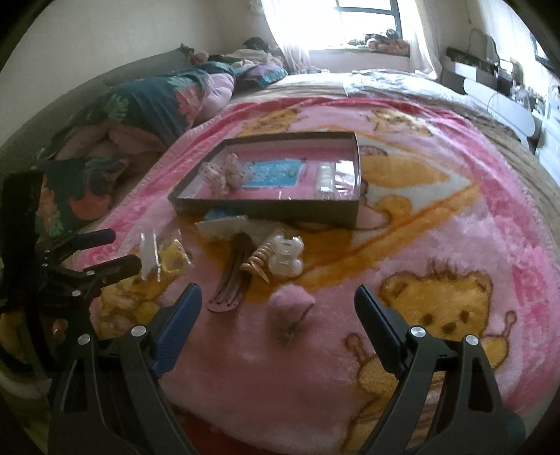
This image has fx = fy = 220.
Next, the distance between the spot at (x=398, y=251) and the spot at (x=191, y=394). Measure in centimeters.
Roughly 28 centimeters

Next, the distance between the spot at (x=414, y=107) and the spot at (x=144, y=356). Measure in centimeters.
Roughly 84 centimeters

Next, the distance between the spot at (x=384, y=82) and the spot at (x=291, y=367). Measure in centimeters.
Roughly 136 centimeters

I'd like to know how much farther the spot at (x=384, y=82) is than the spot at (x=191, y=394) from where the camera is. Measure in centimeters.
Roughly 74 centimeters

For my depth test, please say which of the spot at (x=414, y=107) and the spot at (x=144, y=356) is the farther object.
The spot at (x=414, y=107)

